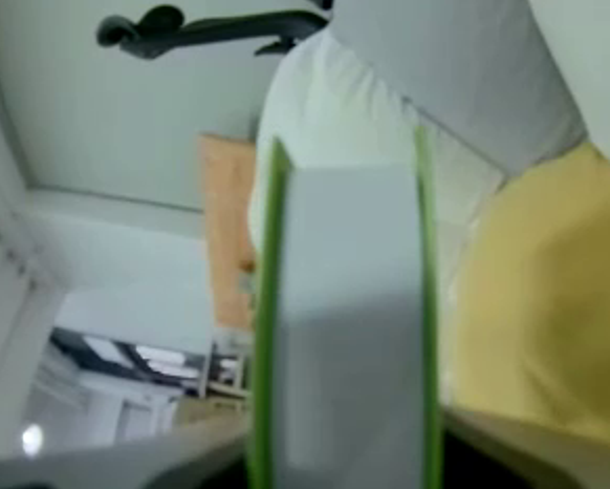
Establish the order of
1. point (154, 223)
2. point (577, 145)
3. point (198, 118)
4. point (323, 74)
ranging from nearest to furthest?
point (577, 145), point (323, 74), point (198, 118), point (154, 223)

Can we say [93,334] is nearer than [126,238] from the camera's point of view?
No

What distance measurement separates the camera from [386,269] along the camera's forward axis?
7.9cm

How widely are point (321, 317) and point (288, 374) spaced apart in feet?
0.05

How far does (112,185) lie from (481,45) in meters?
2.31

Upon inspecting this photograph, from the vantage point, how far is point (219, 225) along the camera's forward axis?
186.9cm

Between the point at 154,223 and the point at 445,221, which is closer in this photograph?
the point at 445,221

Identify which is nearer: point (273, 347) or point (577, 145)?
point (273, 347)

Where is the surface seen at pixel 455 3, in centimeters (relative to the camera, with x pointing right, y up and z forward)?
(13.0, 22.7, 23.1)

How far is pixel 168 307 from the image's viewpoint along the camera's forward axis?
278.2 cm

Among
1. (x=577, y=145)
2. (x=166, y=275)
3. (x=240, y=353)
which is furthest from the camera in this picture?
(x=240, y=353)

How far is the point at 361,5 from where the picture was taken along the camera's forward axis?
0.997 feet

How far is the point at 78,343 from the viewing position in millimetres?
4751

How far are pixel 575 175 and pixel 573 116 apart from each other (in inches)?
2.35

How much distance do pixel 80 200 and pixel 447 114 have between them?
8.034ft

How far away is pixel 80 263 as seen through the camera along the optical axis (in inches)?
93.99

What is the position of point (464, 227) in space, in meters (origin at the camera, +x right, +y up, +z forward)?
(0.226, 0.025, 0.415)

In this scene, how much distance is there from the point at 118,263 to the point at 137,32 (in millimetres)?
2001

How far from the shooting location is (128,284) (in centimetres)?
254.9

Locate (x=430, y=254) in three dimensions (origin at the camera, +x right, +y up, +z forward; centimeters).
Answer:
(3.2, -0.3, 7.8)

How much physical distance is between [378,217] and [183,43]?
85.2cm

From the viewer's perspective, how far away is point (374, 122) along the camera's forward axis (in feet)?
1.21

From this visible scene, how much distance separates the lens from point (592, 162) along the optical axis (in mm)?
225
